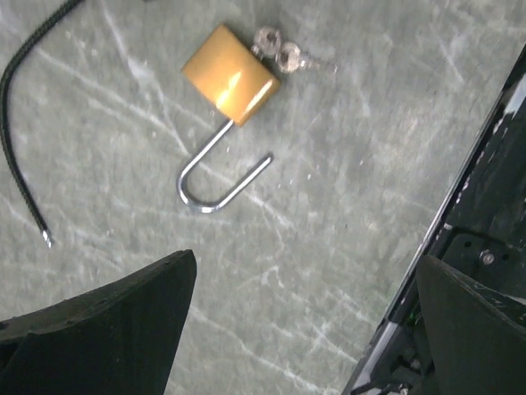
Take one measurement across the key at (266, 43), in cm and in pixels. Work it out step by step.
Actual size ≈ 2.0 cm
Edge pixels: (263, 57), (271, 28)
Apparent size = sqrt((271 - 263)^2 + (57 - 28)^2) = 30 px
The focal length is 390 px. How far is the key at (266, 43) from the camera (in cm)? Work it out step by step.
Depth = focal length * actual size / apparent size = 390 * 2.0 / 30 = 26.0 cm
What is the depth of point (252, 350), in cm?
39.8
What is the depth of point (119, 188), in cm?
31.7
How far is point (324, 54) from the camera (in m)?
0.28
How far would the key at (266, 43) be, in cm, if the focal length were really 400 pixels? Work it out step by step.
Depth = focal length * actual size / apparent size = 400 * 2.0 / 30 = 26.7 cm
